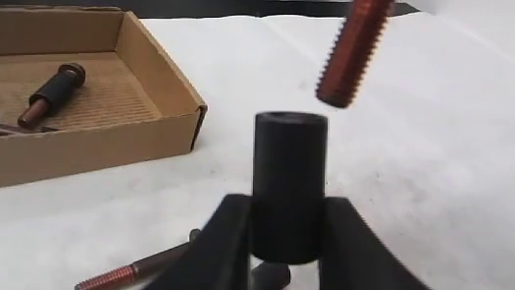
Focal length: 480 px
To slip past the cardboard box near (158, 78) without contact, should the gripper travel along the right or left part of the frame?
right
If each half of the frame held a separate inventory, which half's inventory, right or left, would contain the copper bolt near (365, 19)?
right
